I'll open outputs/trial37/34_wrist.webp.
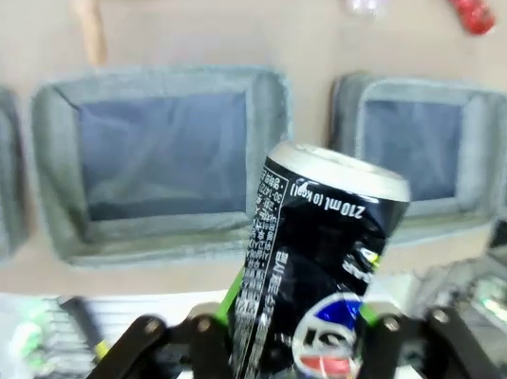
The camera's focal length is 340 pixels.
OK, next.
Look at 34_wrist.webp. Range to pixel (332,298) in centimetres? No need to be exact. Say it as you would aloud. eleven centimetres
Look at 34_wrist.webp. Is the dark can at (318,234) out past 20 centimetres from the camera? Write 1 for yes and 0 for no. 0
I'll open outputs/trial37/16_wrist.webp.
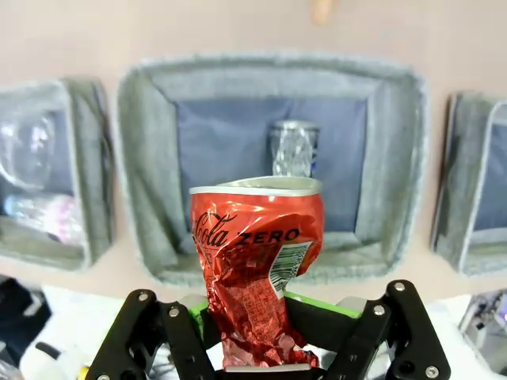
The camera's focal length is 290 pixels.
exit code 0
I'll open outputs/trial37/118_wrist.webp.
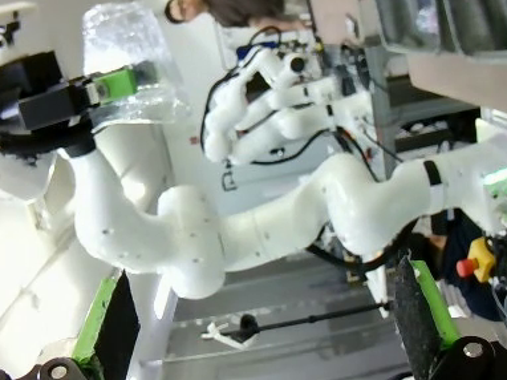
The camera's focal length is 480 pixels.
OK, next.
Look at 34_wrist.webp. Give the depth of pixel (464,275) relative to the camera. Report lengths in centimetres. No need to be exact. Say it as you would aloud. one hundred seventy-nine centimetres
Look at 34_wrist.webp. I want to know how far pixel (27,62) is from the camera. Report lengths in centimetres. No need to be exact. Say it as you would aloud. thirty-five centimetres
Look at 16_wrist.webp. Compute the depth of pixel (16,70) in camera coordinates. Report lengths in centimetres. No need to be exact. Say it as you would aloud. twenty-nine centimetres
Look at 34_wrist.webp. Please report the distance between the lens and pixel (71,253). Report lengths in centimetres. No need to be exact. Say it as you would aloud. thirty-eight centimetres
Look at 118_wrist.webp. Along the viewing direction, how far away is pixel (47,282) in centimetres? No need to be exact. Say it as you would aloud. two hundred sixty centimetres
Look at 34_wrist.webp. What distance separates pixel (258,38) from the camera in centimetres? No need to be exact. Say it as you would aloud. forty centimetres
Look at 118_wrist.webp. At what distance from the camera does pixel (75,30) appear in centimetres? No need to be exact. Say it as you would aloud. three hundred sixty-four centimetres
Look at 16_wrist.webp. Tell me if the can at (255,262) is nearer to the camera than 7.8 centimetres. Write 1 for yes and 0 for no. 0
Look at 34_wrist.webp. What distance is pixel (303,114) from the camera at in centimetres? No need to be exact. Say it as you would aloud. forty-four centimetres
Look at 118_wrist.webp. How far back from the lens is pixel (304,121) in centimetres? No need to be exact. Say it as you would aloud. two hundred one centimetres
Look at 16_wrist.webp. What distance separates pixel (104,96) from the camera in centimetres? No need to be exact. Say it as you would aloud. thirty centimetres
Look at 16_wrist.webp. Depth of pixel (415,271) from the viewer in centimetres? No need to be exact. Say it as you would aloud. thirty-seven centimetres
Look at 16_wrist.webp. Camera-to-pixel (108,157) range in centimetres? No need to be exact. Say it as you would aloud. thirty-two centimetres
